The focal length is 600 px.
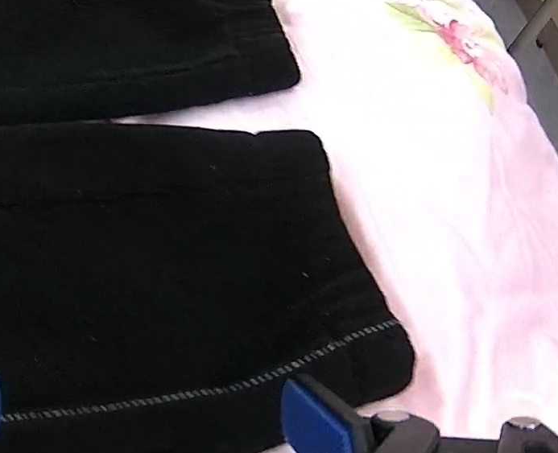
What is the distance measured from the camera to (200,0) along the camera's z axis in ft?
1.089

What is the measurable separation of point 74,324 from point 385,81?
227mm

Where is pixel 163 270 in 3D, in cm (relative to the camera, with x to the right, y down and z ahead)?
(-5.0, 1.9, 25.6)

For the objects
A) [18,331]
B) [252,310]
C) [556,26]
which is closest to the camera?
[18,331]

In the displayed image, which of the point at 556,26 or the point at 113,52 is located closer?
the point at 113,52

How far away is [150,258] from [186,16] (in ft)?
0.493

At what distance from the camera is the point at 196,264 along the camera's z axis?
0.859 ft

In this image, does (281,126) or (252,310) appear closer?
(252,310)

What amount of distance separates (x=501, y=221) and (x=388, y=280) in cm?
8.7

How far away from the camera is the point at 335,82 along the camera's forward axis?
1.116 feet

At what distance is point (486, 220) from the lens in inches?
12.23

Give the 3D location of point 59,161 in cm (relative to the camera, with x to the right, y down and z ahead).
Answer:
(-9.9, -3.0, 25.9)

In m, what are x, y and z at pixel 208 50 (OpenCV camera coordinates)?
(-0.036, -0.097, 0.320)

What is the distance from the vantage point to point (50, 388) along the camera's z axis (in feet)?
0.681

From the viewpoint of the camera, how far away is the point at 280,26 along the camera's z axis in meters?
0.342

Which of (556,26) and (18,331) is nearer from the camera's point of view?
(18,331)

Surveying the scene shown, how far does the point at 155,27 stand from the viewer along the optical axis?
0.317 m

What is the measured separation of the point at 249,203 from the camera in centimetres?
27.8

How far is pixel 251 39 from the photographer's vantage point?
1.085 ft

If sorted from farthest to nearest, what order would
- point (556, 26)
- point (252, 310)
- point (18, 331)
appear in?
1. point (556, 26)
2. point (252, 310)
3. point (18, 331)

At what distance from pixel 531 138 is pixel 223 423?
0.279m

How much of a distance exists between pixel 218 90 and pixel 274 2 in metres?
0.097

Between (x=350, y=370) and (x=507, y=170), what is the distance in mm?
174
